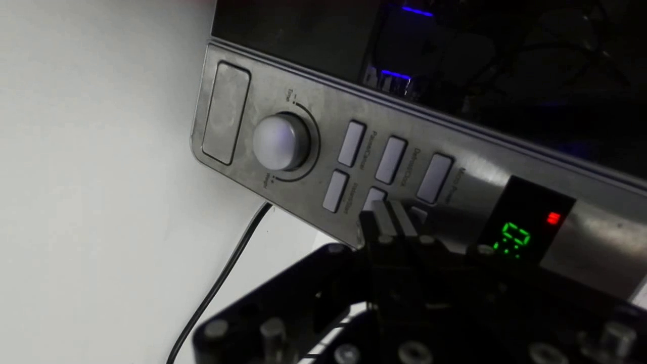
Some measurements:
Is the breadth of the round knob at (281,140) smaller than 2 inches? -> Yes.
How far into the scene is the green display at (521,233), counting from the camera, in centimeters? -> I'd estimate 14.3 centimeters.
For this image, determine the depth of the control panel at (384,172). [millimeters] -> That's 167 millimeters.
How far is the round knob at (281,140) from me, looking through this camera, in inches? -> The depth is 7.1 inches.
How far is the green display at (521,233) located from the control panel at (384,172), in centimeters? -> I get 6.3 centimeters.
